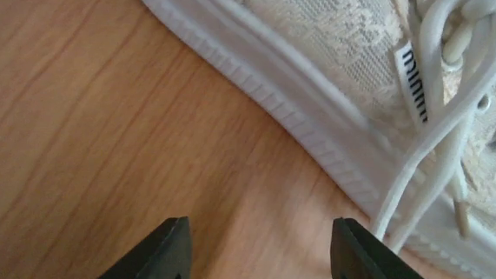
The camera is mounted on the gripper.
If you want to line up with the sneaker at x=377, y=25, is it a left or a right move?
right
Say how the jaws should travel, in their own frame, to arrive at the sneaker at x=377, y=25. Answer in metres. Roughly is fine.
right 0.03 m / up 0.06 m / forward 0.02 m
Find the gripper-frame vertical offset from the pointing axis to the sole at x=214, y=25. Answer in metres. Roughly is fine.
up 0.05 m
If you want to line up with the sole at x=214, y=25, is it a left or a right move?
left
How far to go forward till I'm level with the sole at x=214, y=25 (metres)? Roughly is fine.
~0.04 m
